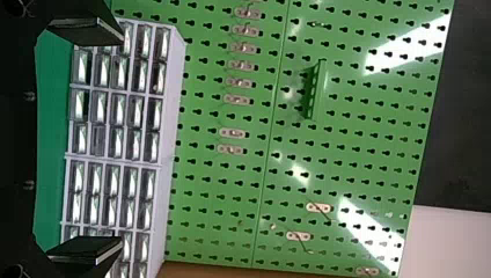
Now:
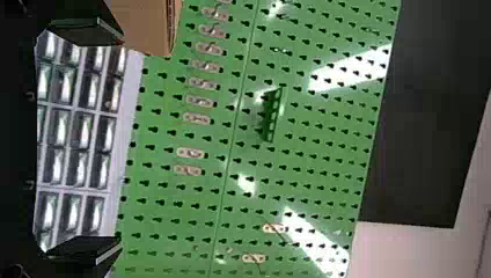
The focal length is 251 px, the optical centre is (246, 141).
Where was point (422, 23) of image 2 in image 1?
out of view
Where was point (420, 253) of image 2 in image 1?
out of view
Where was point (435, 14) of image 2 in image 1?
out of view
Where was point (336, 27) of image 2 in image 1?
out of view
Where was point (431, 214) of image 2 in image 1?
out of view
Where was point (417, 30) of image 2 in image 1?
out of view
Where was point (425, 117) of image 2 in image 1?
out of view
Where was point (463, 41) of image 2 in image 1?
out of view
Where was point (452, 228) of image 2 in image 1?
out of view
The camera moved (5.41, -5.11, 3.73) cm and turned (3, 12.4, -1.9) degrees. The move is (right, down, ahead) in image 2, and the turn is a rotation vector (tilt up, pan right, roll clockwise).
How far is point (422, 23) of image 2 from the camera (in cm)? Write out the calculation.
In image 1: out of view, so can't triangulate
Depth by eye ≈ 117.5 cm
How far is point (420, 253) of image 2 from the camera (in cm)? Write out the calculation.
In image 1: out of view, so can't triangulate
Depth by eye ≈ 140.4 cm
